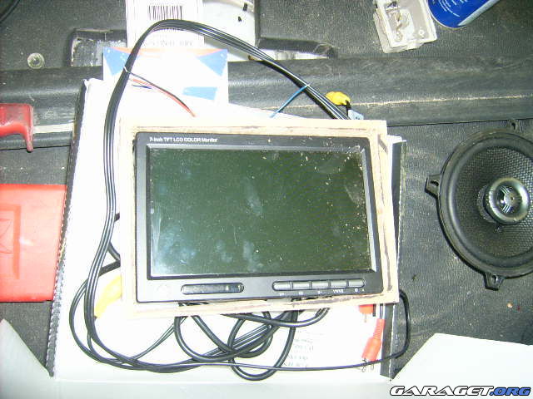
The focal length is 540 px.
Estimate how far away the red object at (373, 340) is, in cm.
40.0
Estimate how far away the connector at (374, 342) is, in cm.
40.0
